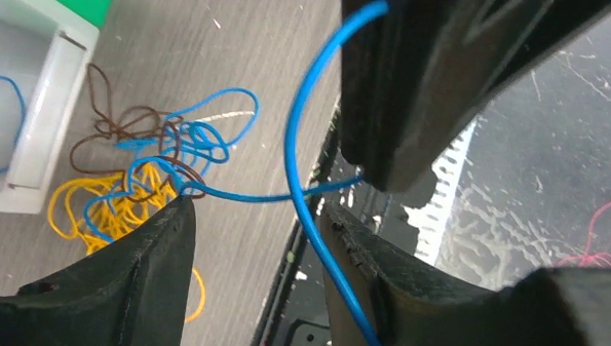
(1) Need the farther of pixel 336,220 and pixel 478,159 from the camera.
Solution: Pixel 478,159, it's more distant.
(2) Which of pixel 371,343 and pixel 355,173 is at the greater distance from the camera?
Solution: My answer is pixel 355,173.
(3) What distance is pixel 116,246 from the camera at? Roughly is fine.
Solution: It's 10 centimetres away.
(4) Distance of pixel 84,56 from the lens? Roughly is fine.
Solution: I'd say 26 centimetres.
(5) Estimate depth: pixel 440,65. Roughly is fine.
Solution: Approximately 7 centimetres.
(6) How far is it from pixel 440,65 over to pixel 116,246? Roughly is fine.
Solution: Around 8 centimetres, point to point.
